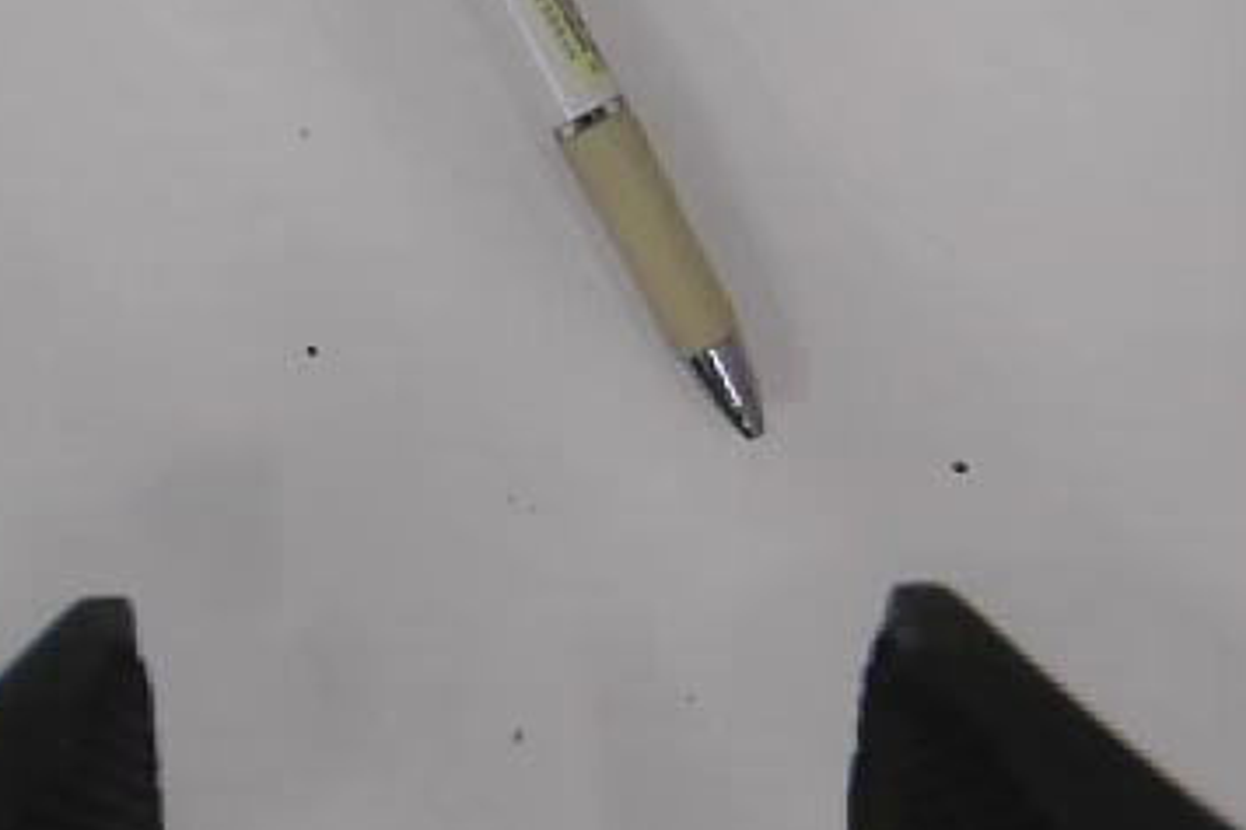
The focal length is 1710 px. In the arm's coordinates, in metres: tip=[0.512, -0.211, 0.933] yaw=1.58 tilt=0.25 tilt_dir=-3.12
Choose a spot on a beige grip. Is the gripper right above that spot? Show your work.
Beige grip: at (614, 155)
Spot straight below the gripper: (483, 284)
Gap right in the image ≈ 0.018 m
Gap up in the image ≈ 0.020 m
Image right, in the arm's axes = (cos(yaw), sin(yaw)) = (cos(1.58), sin(1.58)) = (-0.009, 1.000)
Image up, in the arm's axes = (-sin(yaw), cos(yaw)) = (-1.000, -0.009)
Move = gap right * image right + gap up * image up = 0.018 * (-0.009, 1.000) + 0.020 * (-1.000, -0.009) = (-0.020, 0.018) m
Target = tip + move = (0.512, -0.211) + (-0.020, 0.018) = (0.492, -0.193) m
Distance to move = sqrt((-0.020)^2 + 0.018^2) = 0.027 m
Lined up (within 0.02 m)? 0.027 >= 0.02, so no
